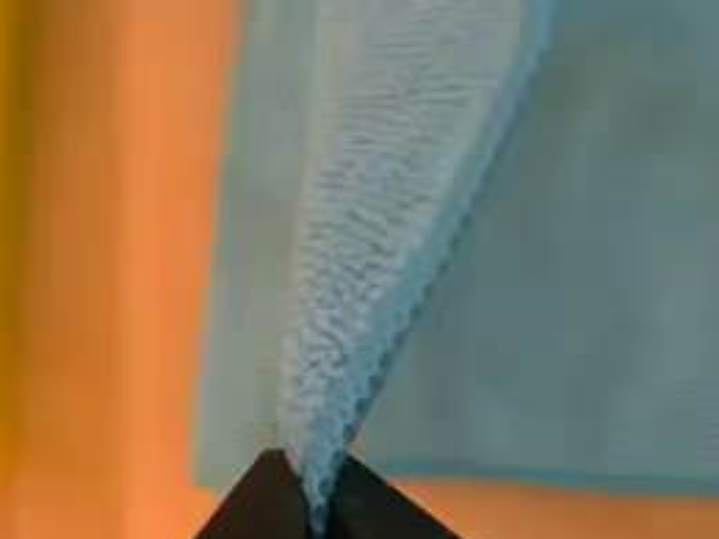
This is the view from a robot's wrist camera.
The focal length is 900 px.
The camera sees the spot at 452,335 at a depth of 230 mm.
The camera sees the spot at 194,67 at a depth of 270 mm.
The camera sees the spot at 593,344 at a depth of 221 mm.
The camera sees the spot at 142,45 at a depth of 277 mm.
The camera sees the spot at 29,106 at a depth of 289 mm.
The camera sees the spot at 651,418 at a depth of 214 mm.
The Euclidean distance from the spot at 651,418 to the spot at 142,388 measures 138 mm.
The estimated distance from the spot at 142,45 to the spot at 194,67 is 21 mm.
